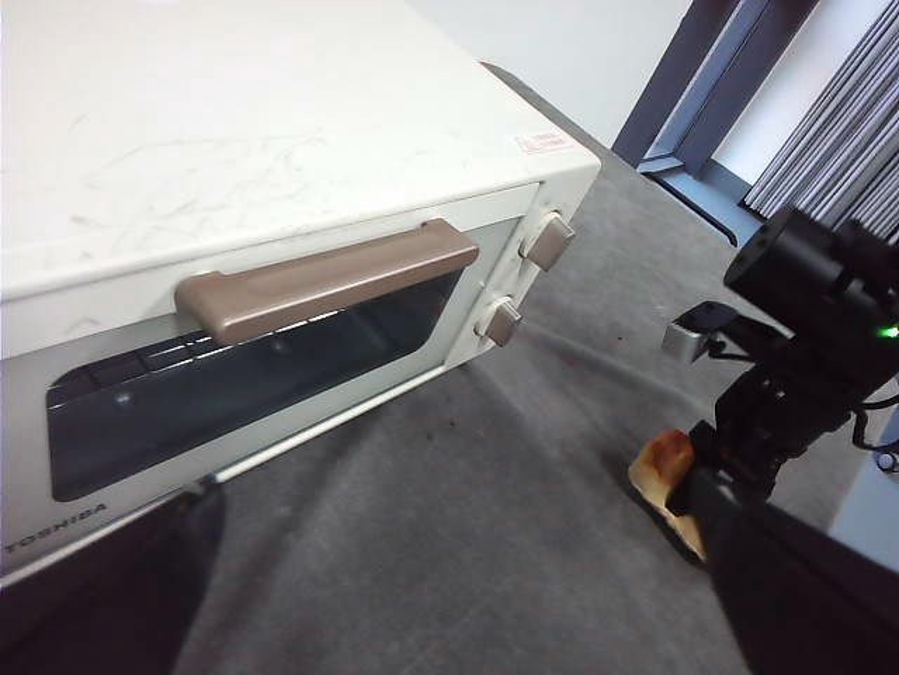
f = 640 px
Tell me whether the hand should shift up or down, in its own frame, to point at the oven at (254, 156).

up

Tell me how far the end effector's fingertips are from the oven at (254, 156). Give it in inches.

~7.5 inches

